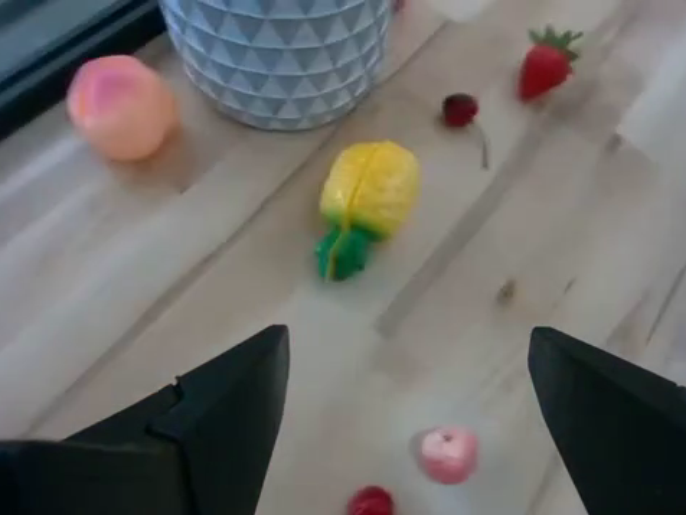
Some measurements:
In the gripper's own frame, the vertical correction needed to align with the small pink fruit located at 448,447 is 101 mm down.
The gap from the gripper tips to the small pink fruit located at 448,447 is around 132 mm.
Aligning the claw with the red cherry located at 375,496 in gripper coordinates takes 7 mm left and 119 mm down.
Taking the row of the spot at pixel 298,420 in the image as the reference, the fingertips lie above it.
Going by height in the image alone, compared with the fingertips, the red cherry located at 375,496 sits lower.
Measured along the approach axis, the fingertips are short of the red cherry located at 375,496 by 68 mm.
